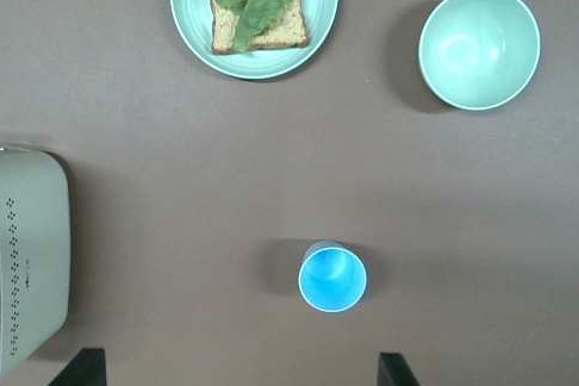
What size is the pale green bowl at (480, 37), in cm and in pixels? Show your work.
Real size ≈ 13.5 cm
Opposite edges: (437, 6), (521, 89)
Apparent size = sqrt((521 - 437)^2 + (89 - 6)^2) = 118 px
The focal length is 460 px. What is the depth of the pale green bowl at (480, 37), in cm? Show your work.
Distance from the camera = focal length * real size / apparent size = 460 * 13.5 / 118 = 52.6 cm
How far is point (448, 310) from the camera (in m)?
0.614
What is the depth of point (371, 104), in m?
0.578
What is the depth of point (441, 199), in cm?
59.3
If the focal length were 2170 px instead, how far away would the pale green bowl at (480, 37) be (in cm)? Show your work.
Distance from the camera = focal length * real size / apparent size = 2170 * 13.5 / 118 = 248.3 cm
